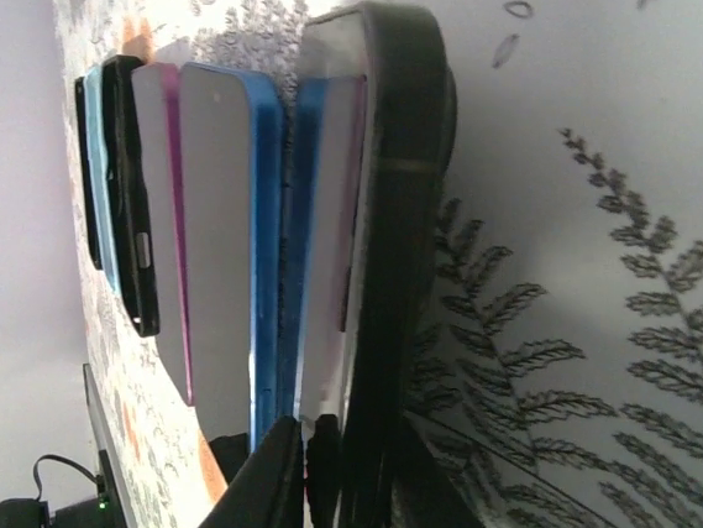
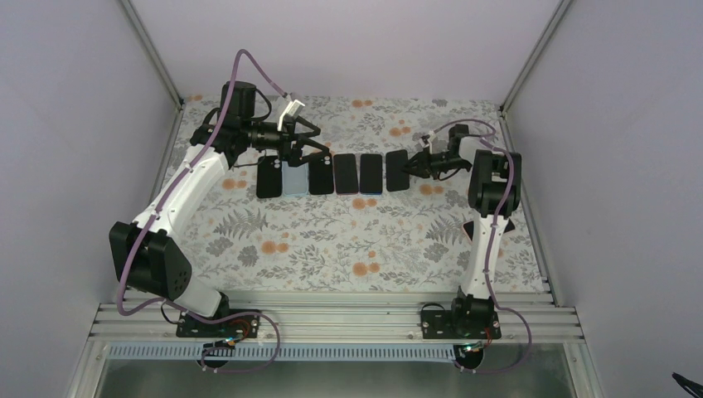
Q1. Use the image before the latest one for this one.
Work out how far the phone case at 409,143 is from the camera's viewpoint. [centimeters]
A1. 6 centimeters

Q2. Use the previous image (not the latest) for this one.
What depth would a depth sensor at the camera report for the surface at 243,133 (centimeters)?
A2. 13 centimeters

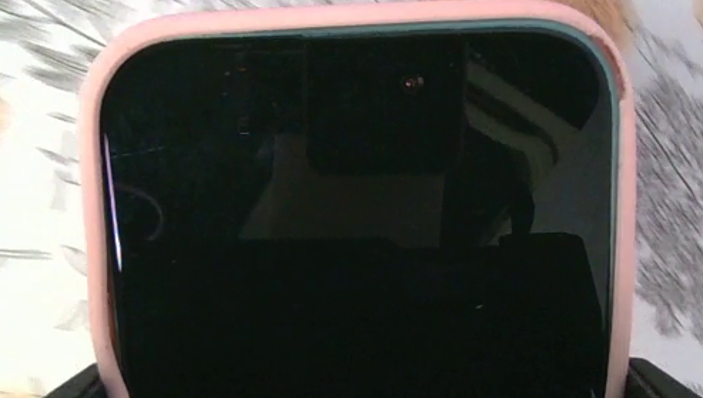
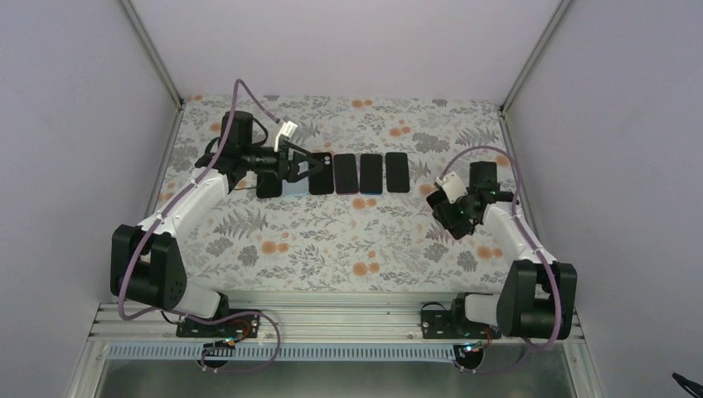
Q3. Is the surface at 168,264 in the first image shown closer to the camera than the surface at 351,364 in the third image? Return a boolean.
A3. false

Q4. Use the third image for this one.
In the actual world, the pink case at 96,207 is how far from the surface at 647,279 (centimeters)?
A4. 15 centimeters

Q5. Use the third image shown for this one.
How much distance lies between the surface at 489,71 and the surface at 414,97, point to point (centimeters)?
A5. 1 centimeter

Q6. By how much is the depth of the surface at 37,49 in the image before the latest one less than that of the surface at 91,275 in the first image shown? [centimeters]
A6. 45 centimeters

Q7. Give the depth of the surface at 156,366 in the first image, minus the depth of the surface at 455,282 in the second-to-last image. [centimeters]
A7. 25 centimeters

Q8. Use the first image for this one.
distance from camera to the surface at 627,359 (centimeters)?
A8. 7 centimeters

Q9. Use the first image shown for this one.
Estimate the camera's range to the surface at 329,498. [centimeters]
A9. 8 centimeters

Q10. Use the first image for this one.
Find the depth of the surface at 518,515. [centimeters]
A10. 8 centimeters

